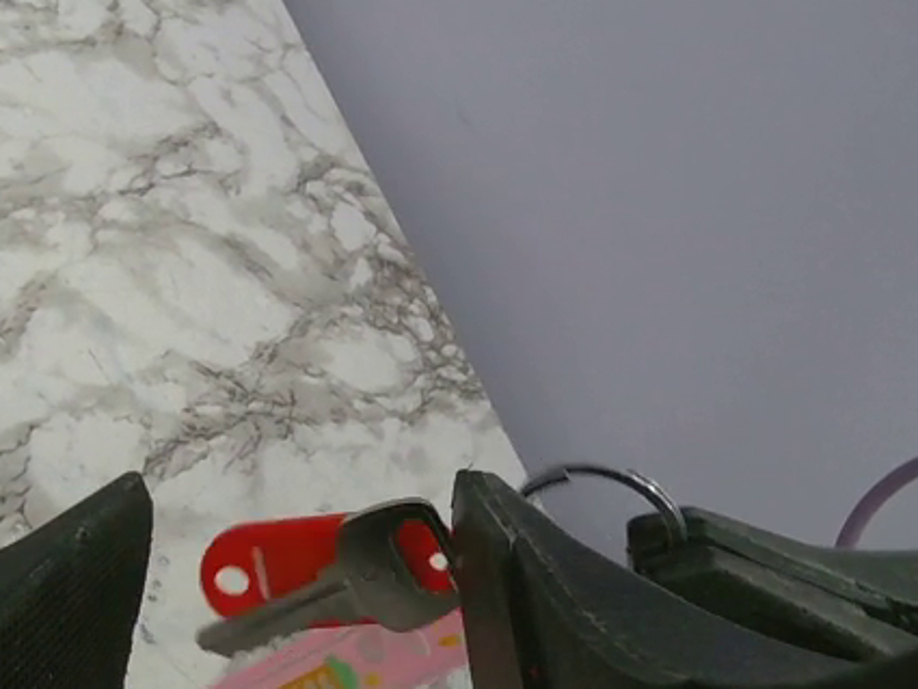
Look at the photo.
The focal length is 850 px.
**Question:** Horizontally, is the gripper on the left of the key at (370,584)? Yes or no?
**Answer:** Yes.

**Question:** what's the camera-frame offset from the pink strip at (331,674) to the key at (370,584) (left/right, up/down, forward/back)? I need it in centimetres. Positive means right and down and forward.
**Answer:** (0.8, -2.5, -2.2)

